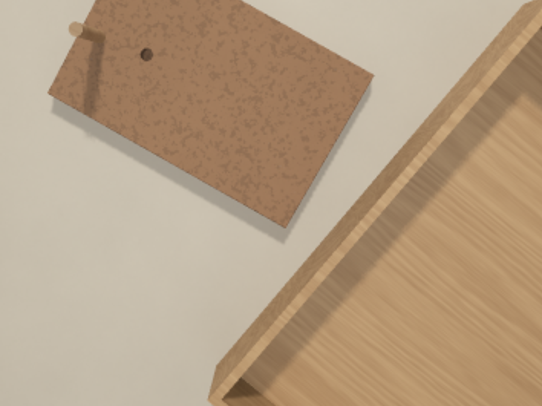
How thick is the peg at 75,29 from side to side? About 0.2 in
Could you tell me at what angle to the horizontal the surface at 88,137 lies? About 0°
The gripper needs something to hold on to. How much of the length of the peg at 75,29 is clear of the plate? About 1.6 in
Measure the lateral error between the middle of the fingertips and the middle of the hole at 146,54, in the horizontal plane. About 3.5 in
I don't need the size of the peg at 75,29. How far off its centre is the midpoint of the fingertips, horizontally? About 4.3 in
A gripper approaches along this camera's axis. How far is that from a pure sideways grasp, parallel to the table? About 82°
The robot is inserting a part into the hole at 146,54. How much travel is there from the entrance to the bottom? About 0.3 in
